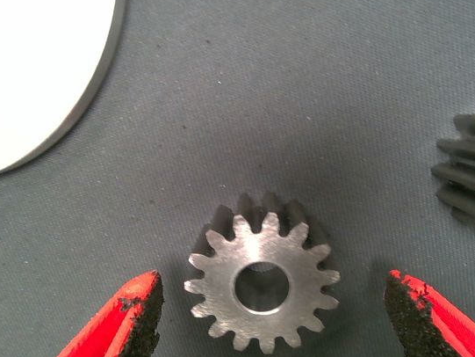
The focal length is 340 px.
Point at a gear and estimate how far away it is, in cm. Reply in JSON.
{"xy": [272, 234], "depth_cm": 8.8}
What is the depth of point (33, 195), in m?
0.113
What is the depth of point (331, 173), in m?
0.107
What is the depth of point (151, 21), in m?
0.098
